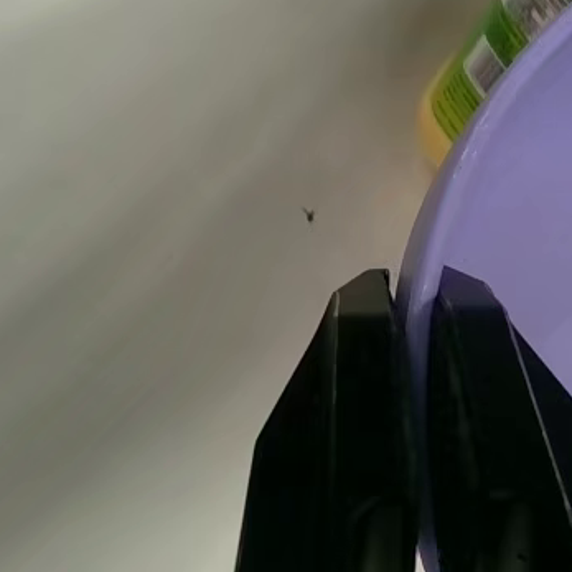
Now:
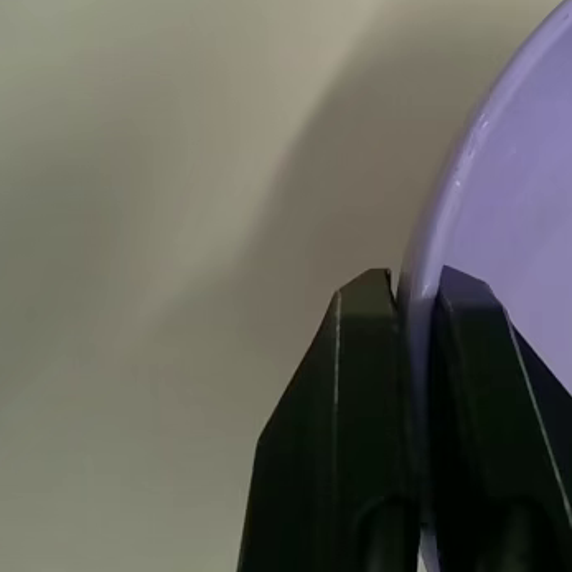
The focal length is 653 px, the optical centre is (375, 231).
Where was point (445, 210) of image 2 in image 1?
moved
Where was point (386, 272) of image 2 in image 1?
on the gripper
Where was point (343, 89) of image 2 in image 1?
hidden
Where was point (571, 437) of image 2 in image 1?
on the gripper
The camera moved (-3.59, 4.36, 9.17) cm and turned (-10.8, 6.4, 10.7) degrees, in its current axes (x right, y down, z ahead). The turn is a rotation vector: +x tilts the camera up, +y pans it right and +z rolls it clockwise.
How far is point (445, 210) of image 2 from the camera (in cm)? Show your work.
Same point in image 1: it moved, so can't triangulate
Depth: about 7.6 cm
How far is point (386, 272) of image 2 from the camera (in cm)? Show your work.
Same point in image 1: it moves with the camera, so can't triangulate
Depth: about 8.3 cm
